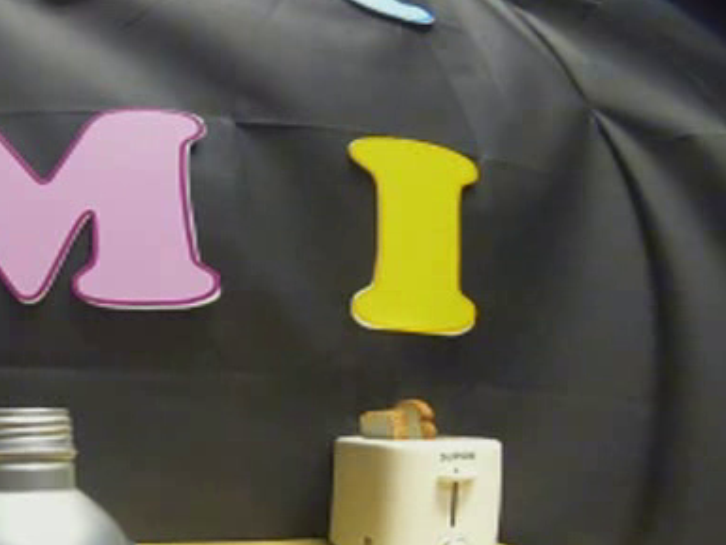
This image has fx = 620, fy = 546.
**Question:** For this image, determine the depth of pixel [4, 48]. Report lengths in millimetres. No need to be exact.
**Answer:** 596 mm.

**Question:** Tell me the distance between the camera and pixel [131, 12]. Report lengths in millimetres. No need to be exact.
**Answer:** 677 mm.

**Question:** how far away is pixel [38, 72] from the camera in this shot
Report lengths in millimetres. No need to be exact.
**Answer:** 604 mm.

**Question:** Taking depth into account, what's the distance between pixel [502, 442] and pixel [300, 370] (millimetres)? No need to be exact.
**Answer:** 304 mm.

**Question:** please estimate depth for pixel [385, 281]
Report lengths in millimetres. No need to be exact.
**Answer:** 721 mm.

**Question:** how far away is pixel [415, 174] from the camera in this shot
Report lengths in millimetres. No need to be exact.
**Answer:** 765 mm.

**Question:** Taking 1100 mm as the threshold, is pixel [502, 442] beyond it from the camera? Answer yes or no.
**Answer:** No.

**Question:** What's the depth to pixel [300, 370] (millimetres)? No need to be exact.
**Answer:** 667 mm.

